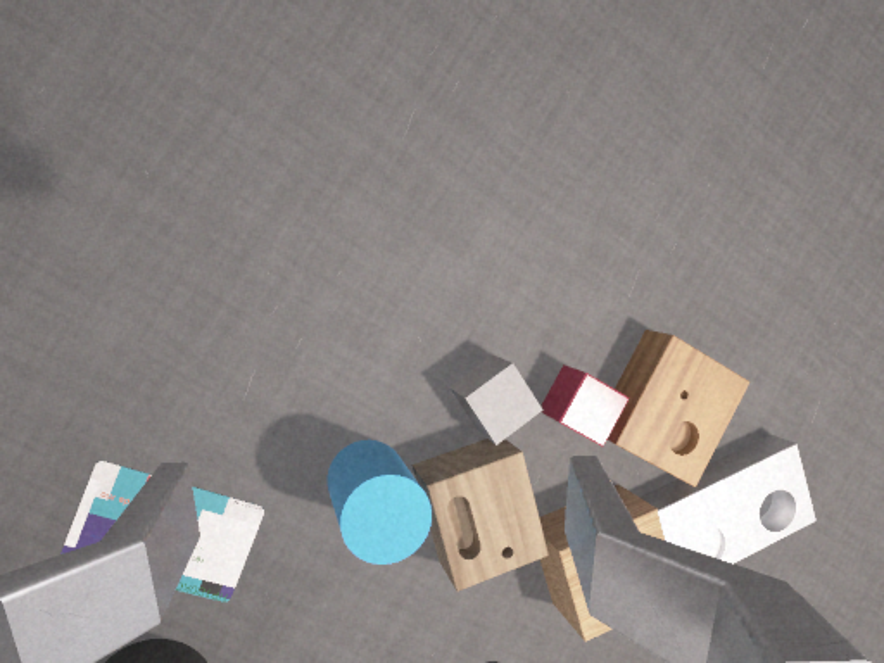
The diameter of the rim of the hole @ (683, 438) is 2 cm.
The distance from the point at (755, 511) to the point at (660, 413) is 10 cm.
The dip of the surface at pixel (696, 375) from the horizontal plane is 0 degrees.
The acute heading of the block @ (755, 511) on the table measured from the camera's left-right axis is 20 degrees.
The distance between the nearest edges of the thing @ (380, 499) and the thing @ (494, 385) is 4 cm.
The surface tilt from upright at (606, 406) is 90 degrees.
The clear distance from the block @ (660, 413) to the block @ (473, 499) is 6 cm.
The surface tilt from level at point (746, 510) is 0 degrees.
